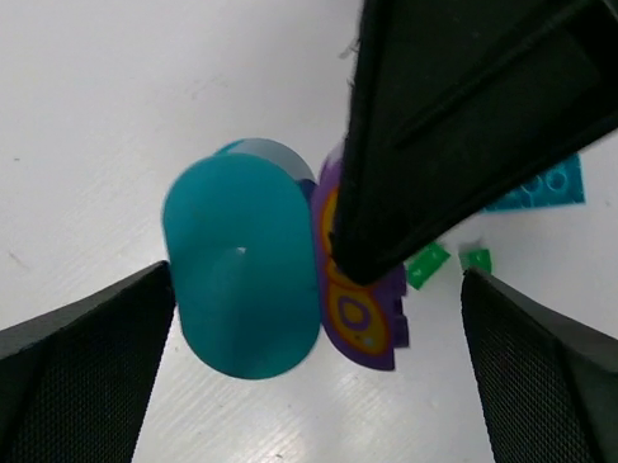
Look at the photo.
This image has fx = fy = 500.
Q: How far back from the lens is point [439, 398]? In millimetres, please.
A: 335 mm
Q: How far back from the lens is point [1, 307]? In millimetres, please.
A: 346 mm
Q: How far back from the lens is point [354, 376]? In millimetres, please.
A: 337 mm
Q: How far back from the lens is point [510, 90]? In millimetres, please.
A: 100 mm
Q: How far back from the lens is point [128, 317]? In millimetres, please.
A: 120 mm
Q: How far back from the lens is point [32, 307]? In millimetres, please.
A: 345 mm
